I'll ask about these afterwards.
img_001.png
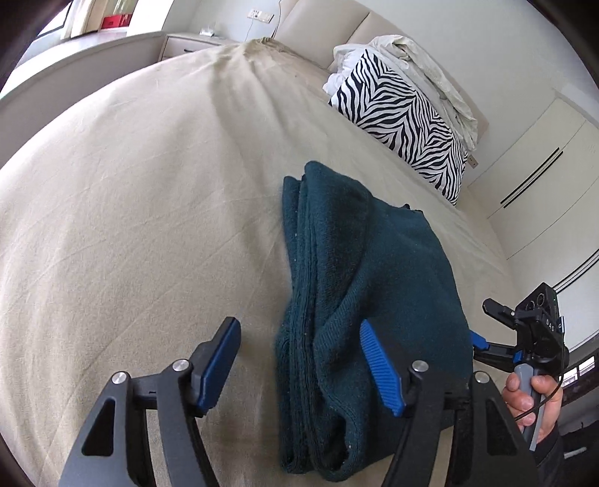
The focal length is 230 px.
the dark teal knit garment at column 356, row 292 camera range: 15.4 cm
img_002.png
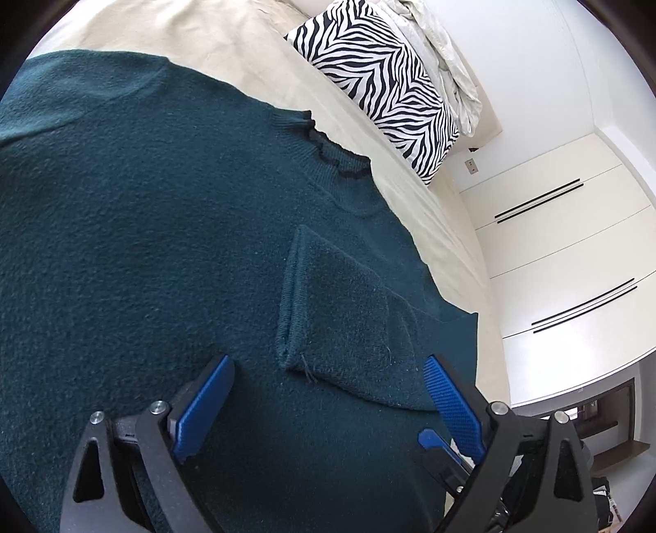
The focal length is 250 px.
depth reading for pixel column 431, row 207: 57.6 cm
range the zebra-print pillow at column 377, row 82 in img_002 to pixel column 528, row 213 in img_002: 188.4 cm
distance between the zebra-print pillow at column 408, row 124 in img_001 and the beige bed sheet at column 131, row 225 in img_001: 75.6 cm
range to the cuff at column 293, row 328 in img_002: 14.2 cm
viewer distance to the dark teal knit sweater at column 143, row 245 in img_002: 9.1 cm
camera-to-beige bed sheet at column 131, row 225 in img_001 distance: 11.9 cm
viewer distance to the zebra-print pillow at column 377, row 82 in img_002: 46.9 cm
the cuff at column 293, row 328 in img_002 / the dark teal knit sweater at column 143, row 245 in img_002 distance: 9.2 cm
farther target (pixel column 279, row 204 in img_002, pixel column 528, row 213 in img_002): pixel column 528, row 213 in img_002
